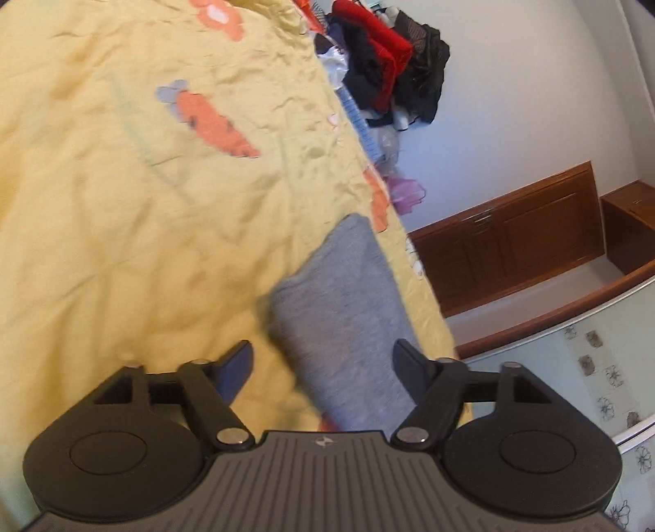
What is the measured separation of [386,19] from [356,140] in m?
1.511

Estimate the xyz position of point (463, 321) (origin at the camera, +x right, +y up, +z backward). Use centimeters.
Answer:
(129.0, -44.3, -258.7)

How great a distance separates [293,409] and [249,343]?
60 mm

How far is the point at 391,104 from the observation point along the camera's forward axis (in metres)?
1.599

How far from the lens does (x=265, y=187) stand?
22.6cm

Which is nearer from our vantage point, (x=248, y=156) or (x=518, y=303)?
(x=248, y=156)

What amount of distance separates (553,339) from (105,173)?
1.752m

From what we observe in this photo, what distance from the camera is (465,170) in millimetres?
2108

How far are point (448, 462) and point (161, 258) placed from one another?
0.132 meters

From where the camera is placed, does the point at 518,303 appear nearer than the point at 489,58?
No

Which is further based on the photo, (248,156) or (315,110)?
(315,110)

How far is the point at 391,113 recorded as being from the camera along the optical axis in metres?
1.659

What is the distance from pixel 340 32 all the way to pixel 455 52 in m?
1.064

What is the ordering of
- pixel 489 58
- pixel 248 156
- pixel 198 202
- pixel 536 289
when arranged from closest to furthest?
pixel 198 202, pixel 248 156, pixel 489 58, pixel 536 289

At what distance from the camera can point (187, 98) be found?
0.171m

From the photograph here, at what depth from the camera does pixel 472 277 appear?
2.462 m

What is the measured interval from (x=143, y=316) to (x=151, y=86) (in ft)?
0.464

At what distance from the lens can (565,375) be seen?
3.343 feet

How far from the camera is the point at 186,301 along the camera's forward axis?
131 mm

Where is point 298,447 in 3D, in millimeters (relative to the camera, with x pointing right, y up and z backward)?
(-5, -37, -57)

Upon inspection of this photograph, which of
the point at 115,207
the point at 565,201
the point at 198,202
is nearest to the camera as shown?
the point at 115,207

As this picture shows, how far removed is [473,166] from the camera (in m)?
2.073

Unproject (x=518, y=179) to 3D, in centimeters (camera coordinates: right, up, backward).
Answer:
(155.8, 74.7, -200.8)
